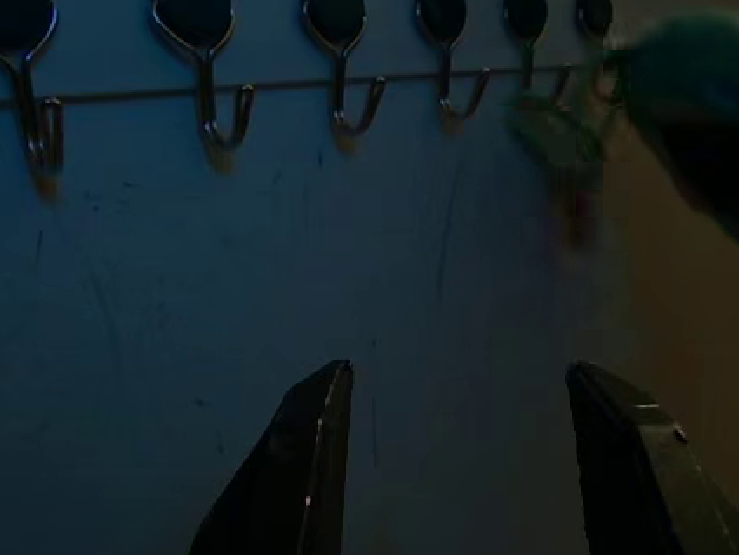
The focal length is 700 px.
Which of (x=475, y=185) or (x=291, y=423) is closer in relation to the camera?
(x=291, y=423)

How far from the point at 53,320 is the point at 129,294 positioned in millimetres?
19

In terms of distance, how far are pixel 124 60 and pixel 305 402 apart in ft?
0.359

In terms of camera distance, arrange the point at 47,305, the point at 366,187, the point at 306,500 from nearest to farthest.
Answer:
the point at 306,500 < the point at 47,305 < the point at 366,187

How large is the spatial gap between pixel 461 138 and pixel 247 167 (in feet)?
0.305

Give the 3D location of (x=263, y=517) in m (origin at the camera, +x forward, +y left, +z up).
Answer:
(0.076, 0.012, -0.026)

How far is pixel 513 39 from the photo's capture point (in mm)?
270

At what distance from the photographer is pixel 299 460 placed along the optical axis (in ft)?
0.271

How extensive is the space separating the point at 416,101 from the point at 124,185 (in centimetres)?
10.7

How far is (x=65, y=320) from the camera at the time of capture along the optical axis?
16.7 cm

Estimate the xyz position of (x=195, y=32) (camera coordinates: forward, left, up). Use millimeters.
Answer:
(177, 43, 61)

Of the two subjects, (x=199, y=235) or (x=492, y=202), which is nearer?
(x=199, y=235)

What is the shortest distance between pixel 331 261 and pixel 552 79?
0.441 feet

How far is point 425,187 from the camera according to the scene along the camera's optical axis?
0.246 m

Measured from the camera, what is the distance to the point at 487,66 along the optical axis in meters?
0.261

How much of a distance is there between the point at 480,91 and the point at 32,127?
160mm

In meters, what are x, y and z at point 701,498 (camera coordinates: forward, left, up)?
(0.072, -0.036, -0.024)

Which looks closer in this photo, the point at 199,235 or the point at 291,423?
the point at 291,423

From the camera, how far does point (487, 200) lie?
0.269m

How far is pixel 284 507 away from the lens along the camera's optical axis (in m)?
0.077

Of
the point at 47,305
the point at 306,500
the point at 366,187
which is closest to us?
the point at 306,500

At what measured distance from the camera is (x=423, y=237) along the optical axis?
0.248m

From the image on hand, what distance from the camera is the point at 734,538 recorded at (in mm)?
68
